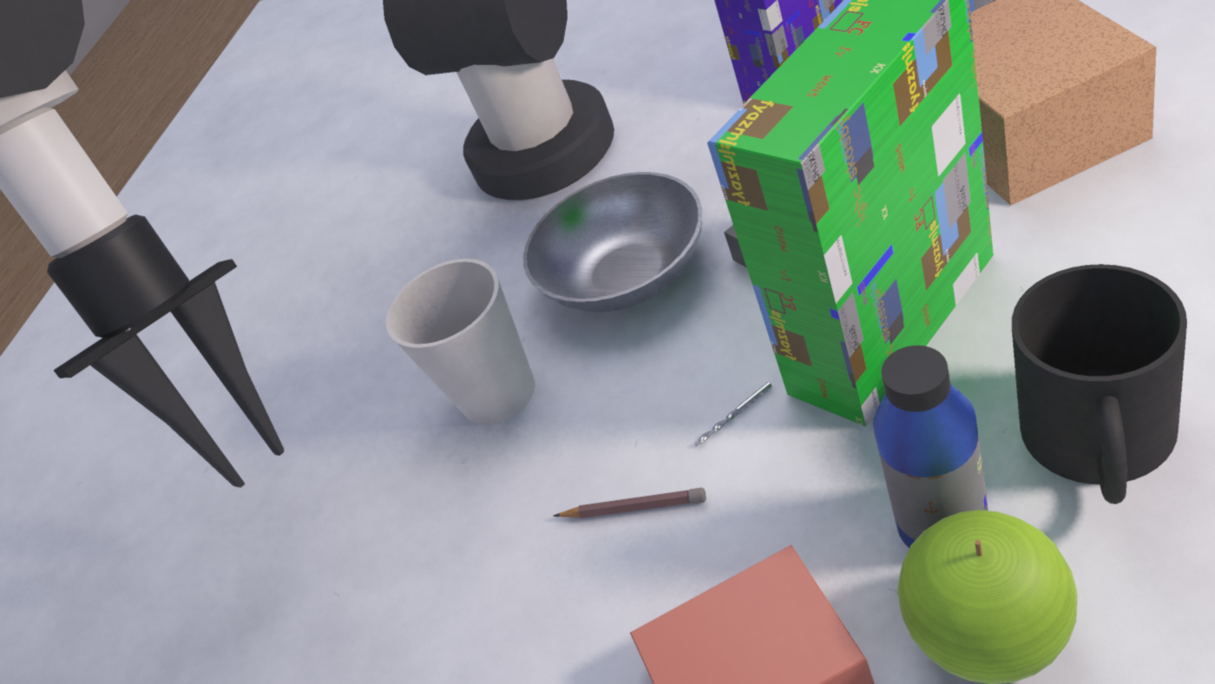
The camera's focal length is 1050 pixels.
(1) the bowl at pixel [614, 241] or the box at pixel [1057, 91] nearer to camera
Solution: The box
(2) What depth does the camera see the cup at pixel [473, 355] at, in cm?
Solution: About 68 centimeters
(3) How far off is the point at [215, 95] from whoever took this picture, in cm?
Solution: About 128 centimeters
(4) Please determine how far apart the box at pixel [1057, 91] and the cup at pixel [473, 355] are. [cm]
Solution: About 41 centimeters
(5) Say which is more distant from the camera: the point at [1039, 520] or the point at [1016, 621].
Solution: The point at [1039, 520]
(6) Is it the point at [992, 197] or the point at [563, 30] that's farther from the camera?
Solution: The point at [563, 30]
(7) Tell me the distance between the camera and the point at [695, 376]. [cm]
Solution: About 71 centimeters
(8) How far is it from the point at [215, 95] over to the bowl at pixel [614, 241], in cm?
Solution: About 69 centimeters
